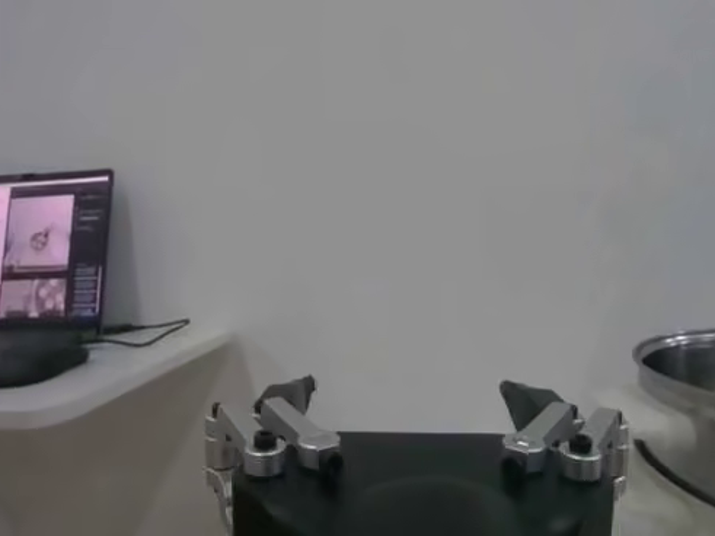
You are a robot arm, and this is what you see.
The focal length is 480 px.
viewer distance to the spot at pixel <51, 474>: 81.2 cm.
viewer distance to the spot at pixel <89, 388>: 45.5 cm.
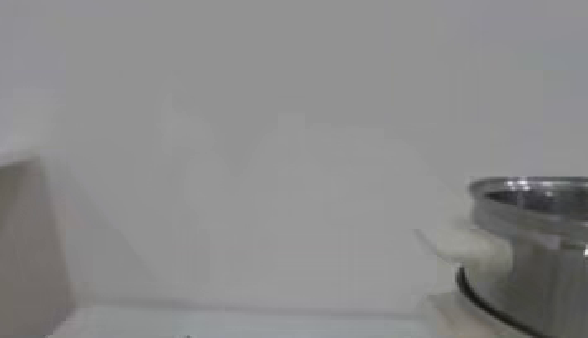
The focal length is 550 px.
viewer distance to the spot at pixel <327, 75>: 66.4 cm.
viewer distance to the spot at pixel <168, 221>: 69.5 cm.
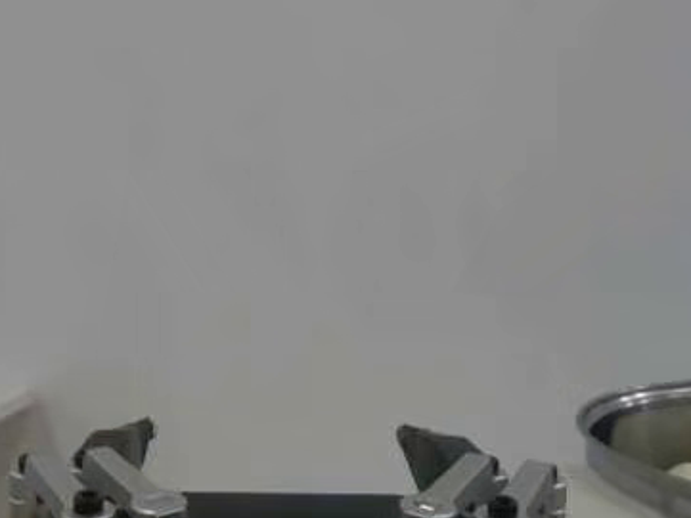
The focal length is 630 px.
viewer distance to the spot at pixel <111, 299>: 64.7 cm.
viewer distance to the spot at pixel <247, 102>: 64.9 cm.
